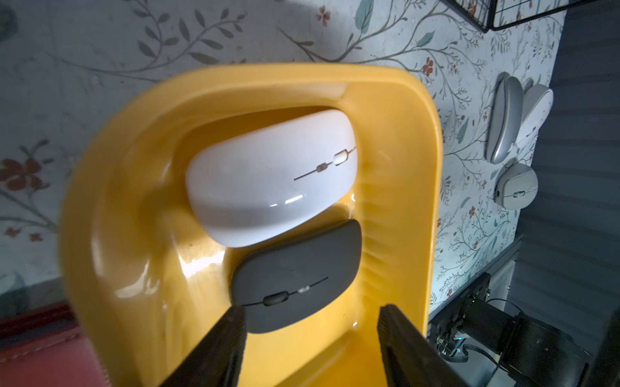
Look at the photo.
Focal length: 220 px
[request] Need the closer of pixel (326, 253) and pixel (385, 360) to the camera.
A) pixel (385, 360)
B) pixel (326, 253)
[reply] A
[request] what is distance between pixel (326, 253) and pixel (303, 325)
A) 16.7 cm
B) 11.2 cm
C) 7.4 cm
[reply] C
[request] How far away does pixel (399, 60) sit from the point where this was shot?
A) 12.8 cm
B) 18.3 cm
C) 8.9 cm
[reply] B
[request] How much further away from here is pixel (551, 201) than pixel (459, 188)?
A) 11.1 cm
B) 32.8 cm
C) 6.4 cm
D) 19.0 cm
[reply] D
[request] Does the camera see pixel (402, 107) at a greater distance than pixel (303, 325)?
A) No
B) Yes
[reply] A
